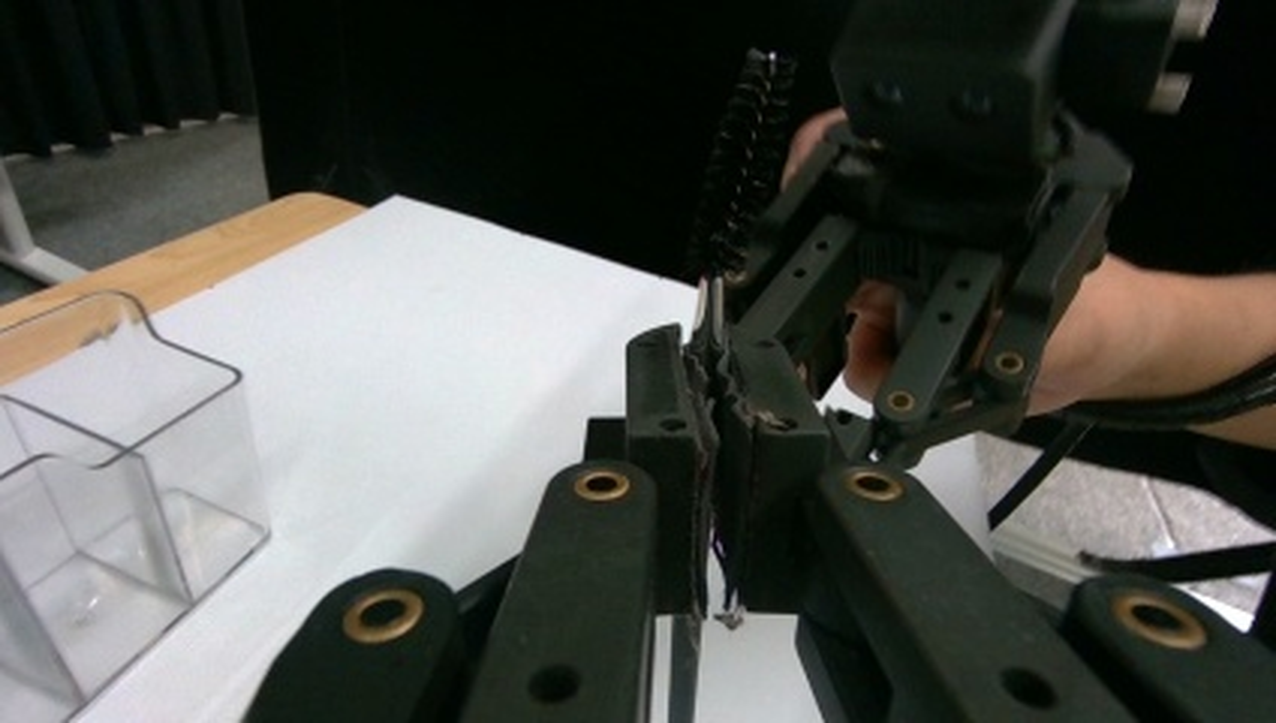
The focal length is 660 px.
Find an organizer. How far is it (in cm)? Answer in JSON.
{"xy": [133, 522], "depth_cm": 21.0}
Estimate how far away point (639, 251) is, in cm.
107.2
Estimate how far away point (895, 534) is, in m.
0.06
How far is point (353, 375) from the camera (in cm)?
37.9
